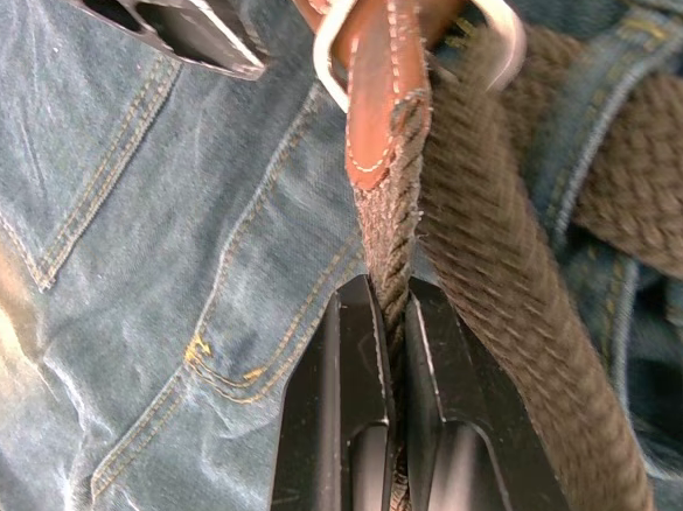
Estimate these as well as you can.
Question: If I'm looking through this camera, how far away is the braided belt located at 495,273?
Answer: 3.5 inches

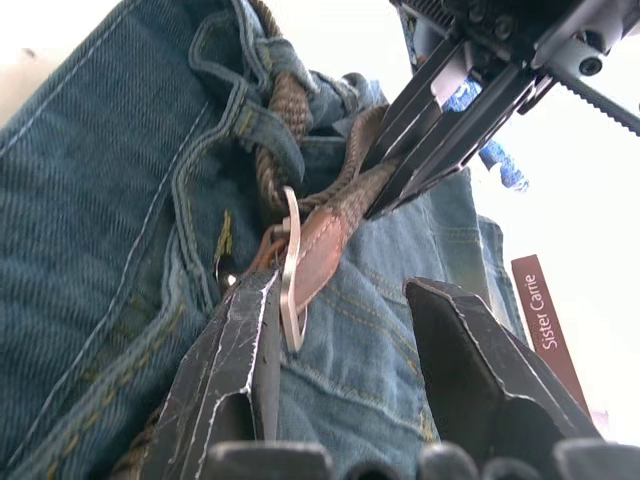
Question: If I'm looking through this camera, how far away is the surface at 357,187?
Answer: 5.2 inches

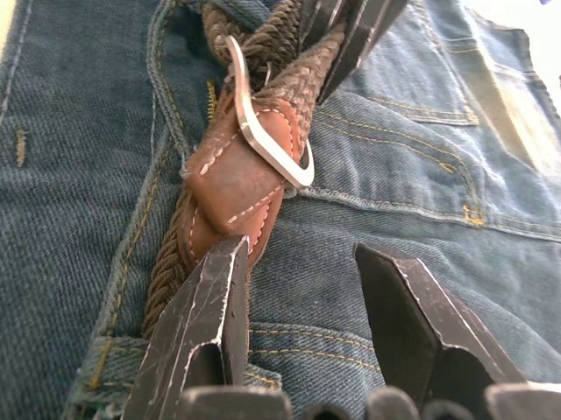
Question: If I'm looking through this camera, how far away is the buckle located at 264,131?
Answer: 3.8 inches

